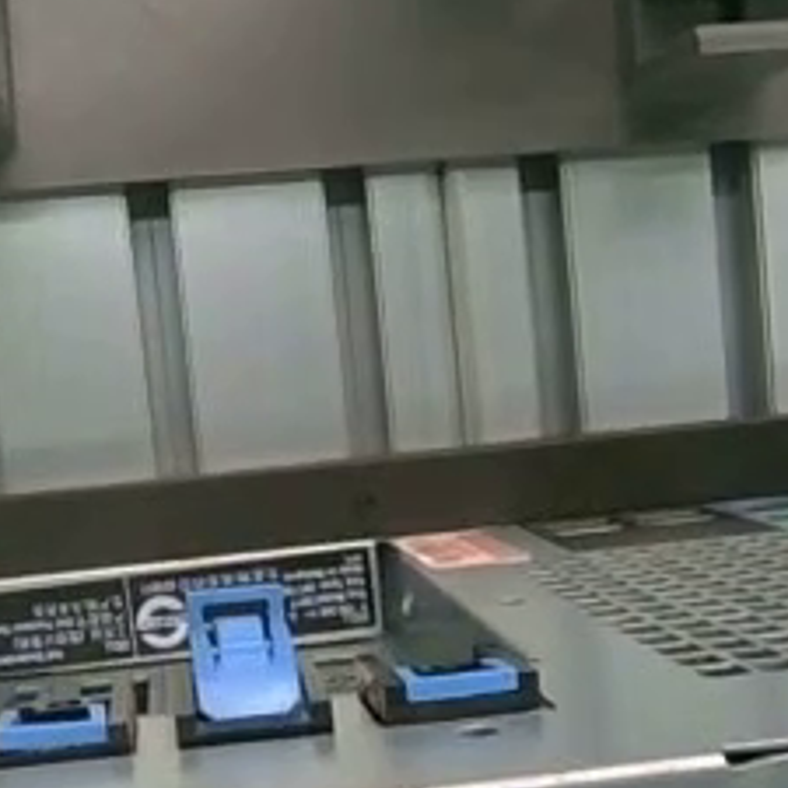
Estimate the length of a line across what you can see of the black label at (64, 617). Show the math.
Physical size ~ 1.7 cm
Opposite edges: (60, 581), (71, 668)
Size in pixels = sqrt((71 - 60)**2 + (668 - 581)**2) = 88 px
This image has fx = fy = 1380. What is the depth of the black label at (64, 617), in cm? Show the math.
Depth = focal length * physical size / size in pixels = 1380 * 1.7 / 88 = 26.7 cm
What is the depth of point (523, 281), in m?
0.282
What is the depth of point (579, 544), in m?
0.239
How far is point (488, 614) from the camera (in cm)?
18.6
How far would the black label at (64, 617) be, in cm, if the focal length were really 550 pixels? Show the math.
Depth = focal length * physical size / size in pixels = 550 * 1.7 / 88 = 10.6 cm
